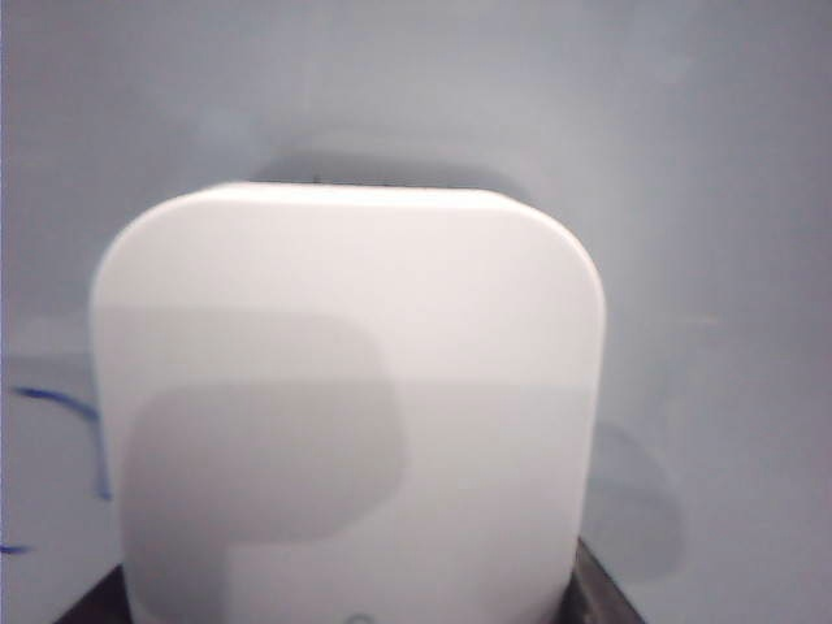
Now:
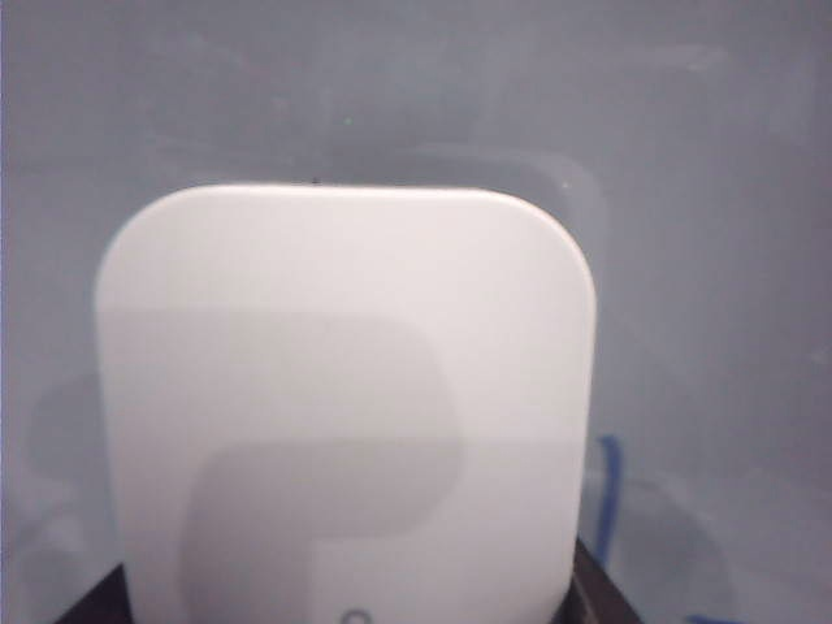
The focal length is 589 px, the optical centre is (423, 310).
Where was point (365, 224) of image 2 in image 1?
moved
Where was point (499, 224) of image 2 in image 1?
moved
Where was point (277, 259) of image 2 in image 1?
moved
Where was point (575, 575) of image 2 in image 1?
on the gripper
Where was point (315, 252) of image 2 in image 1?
moved
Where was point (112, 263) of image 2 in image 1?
on the gripper
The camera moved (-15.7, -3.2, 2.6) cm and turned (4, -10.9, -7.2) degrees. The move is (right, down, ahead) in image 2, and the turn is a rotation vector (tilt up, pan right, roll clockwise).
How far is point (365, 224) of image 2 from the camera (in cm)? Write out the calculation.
Same point in image 1: it moved, so can't triangulate
Depth ≈ 7.2 cm
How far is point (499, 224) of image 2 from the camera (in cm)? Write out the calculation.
Same point in image 1: it moved, so can't triangulate
Depth ≈ 7.3 cm
